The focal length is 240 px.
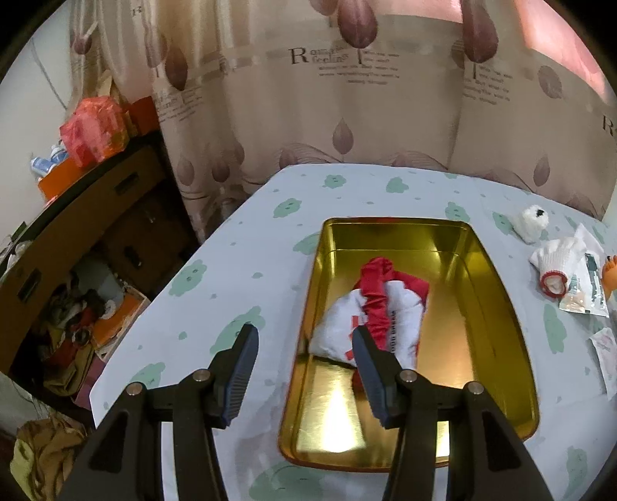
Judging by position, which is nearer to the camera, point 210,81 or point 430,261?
point 430,261

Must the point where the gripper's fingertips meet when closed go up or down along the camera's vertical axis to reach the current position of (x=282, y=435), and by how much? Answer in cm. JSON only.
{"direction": "down", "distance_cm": 6.1}

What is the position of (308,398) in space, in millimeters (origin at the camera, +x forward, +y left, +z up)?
(166, -3, -105)

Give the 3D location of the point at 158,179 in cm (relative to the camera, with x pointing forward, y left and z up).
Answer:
(64.0, 48.5, 28.6)

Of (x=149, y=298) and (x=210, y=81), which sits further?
(x=149, y=298)

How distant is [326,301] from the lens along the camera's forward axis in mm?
234

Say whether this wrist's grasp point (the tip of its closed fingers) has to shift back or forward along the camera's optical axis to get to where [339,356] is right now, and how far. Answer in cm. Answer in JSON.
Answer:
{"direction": "forward", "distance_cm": 4.3}

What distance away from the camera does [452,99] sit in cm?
31.2

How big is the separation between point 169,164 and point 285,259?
0.666m

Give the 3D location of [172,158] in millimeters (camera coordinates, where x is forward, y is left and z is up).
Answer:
(499, 343, 278)

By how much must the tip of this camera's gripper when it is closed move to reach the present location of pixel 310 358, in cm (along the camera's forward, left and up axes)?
(5.5, -0.5, -4.2)

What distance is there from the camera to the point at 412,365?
16.0 centimetres

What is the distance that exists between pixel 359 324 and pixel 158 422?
6.37 inches

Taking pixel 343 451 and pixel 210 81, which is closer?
pixel 343 451

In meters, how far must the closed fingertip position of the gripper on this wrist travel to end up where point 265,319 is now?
0.107

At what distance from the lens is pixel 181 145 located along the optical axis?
0.489 meters

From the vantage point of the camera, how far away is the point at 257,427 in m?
0.150

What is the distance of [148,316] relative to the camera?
25.1 cm

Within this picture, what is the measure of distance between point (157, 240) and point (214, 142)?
1.279 ft

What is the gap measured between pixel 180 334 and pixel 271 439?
0.497 feet

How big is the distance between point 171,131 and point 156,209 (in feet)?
1.047

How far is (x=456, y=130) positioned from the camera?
1.171ft

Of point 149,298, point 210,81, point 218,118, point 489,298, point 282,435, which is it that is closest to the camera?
point 282,435

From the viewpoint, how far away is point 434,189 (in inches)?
15.15

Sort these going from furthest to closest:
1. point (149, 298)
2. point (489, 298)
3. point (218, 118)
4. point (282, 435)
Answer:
point (149, 298) → point (218, 118) → point (489, 298) → point (282, 435)

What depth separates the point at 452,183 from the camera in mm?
393

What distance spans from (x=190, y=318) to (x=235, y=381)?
197 mm
